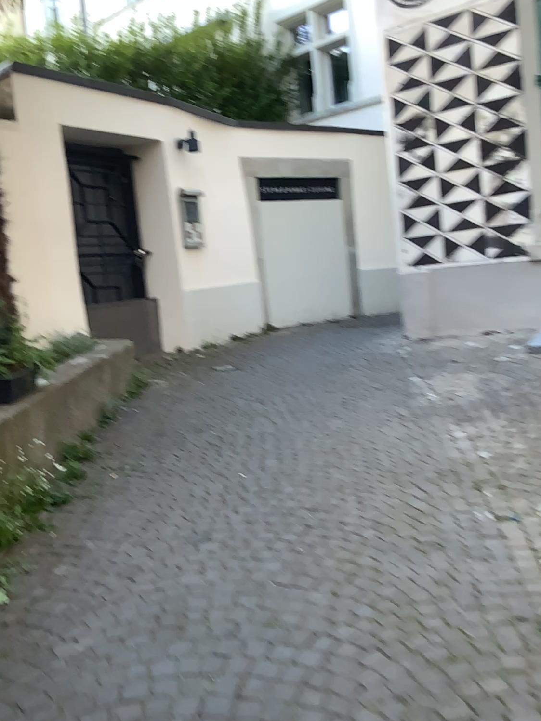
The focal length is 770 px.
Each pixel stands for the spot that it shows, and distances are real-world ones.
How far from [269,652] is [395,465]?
1705mm

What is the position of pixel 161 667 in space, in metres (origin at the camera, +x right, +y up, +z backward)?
(-0.30, -0.85, -2.15)

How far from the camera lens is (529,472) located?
349cm

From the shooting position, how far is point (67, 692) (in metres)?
2.06

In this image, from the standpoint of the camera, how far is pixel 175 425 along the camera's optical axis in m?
4.84

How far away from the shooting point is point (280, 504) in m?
3.30

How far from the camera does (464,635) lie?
87.9 inches

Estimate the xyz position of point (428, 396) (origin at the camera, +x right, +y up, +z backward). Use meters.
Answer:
(1.02, -0.23, -5.00)

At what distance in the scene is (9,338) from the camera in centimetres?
395

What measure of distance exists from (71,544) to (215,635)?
95 centimetres

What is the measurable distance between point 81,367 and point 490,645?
131 inches

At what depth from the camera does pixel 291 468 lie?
3.78 meters

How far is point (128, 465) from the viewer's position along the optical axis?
4028mm

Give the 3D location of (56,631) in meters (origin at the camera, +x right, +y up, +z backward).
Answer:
(-0.66, -0.83, -2.38)

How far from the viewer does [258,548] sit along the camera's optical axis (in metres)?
2.87
